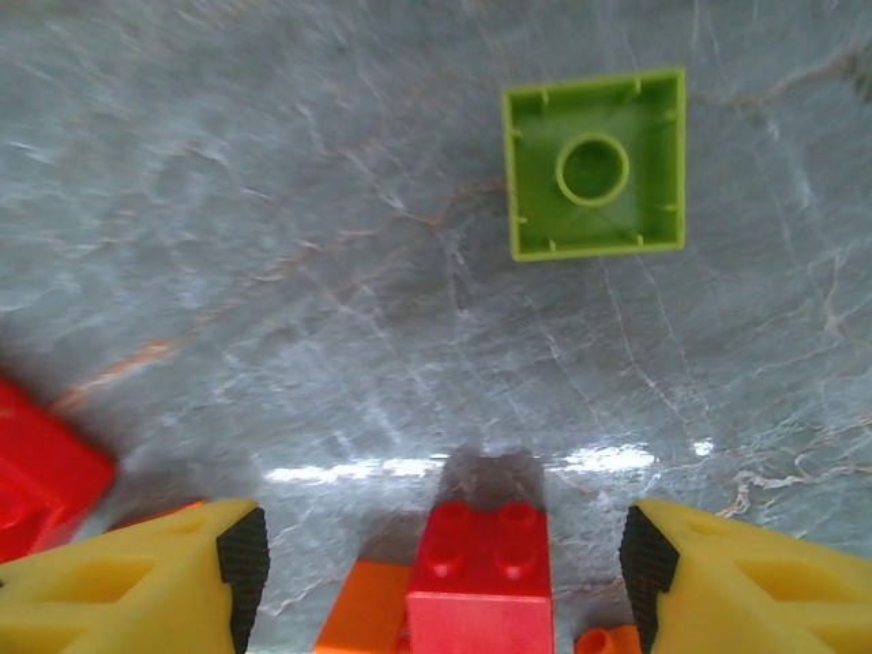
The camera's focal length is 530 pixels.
Measured sideways from the fingers, the position of the small red brick near column 480, row 552 is 0.9 cm right.
The horizontal and vertical correction to target the orange brick near column 365, row 613 is 1.9 cm left and 5.2 cm down.
On the wrist cam picture, the small red brick near column 480, row 552 is away from where the fingers aim, vertically, by 3.0 cm down.
